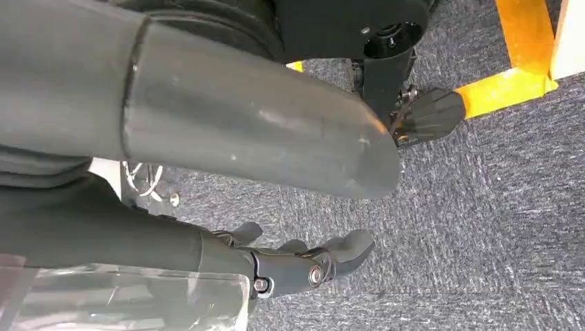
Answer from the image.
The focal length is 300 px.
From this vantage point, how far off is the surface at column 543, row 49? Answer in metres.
The surface at column 543, row 49 lies at roughly 0.474 metres from the camera.
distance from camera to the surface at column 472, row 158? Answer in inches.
The surface at column 472, row 158 is at a depth of 20.9 inches.
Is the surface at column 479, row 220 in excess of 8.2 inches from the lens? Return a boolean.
True
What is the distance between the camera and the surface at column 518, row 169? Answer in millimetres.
From the viewpoint of this photo, the surface at column 518, row 169 is 492 millimetres away.
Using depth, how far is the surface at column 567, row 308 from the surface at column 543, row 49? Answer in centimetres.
The estimated distance from the surface at column 543, row 49 to the surface at column 567, row 308 is 40.7 centimetres.
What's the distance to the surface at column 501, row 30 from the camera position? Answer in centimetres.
The distance between the lens and the surface at column 501, row 30 is 50.6 centimetres.
